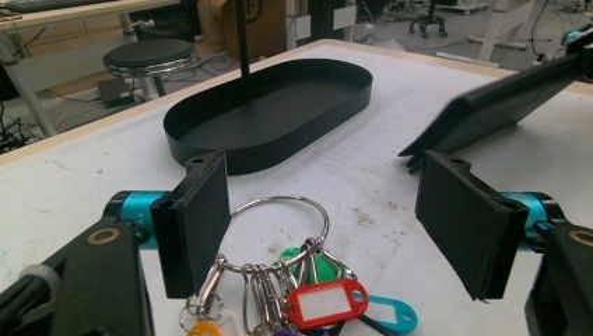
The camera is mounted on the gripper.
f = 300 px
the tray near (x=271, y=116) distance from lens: 39.1 cm
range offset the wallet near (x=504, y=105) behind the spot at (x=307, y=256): 6.3 cm
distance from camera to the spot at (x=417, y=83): 47.0 cm
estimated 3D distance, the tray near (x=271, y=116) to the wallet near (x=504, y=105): 25.0 cm
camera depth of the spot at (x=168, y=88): 214.4 cm
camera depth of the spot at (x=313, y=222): 24.3 cm
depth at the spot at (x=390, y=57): 57.6 cm
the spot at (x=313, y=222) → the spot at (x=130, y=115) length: 30.8 cm
